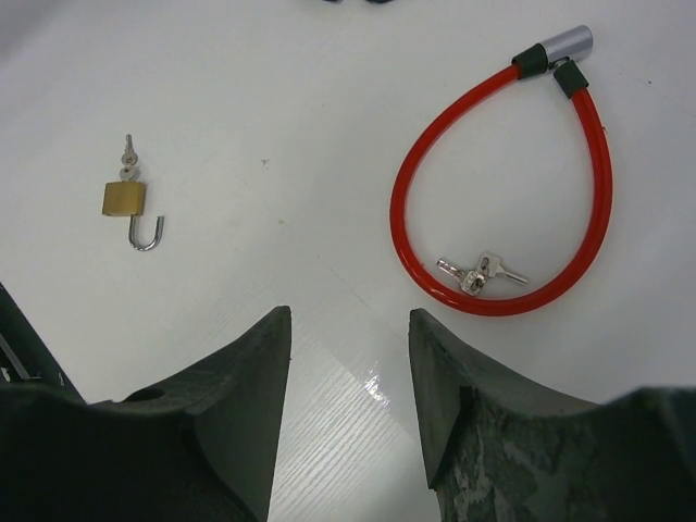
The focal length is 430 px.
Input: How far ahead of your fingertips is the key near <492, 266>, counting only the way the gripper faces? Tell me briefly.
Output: 134 mm ahead.
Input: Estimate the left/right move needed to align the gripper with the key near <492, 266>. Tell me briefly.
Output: About 111 mm right, I think.
